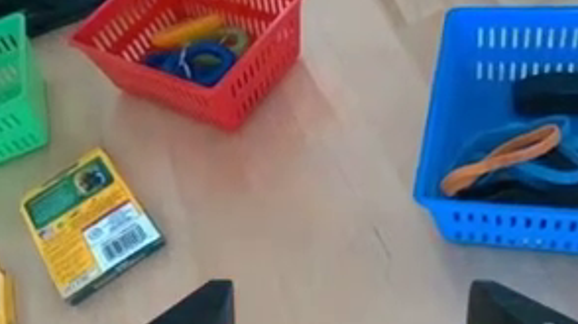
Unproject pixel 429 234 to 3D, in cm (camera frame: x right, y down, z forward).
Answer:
(8.3, 4.3, 37.3)

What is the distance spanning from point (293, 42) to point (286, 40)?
0.016 meters

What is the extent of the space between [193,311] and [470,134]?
344 mm

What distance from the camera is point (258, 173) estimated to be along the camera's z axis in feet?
1.424

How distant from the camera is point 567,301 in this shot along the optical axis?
32.8 centimetres

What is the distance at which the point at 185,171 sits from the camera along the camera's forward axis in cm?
45.1

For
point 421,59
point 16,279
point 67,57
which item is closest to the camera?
point 16,279

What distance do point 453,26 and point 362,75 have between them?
0.086 metres

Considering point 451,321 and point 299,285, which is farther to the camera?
point 299,285

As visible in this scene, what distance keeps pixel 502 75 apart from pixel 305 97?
13.8 cm

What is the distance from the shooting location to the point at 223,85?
0.418 metres

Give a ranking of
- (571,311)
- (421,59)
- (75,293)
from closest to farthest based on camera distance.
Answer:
(571,311) → (75,293) → (421,59)

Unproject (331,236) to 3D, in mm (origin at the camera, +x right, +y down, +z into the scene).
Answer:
(26, 46, 388)

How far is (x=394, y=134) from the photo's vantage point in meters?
0.428

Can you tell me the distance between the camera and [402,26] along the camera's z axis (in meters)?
0.495

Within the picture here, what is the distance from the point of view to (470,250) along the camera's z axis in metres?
0.359

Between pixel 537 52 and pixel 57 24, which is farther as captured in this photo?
pixel 57 24

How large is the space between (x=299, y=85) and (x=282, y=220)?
122 millimetres

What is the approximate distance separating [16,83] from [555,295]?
45.3 centimetres

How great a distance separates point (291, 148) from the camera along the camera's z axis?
17.37 inches

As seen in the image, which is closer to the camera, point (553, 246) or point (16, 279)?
point (553, 246)

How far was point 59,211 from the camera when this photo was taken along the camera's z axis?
44.3 centimetres

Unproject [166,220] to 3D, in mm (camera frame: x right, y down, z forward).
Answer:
(-82, 40, 427)
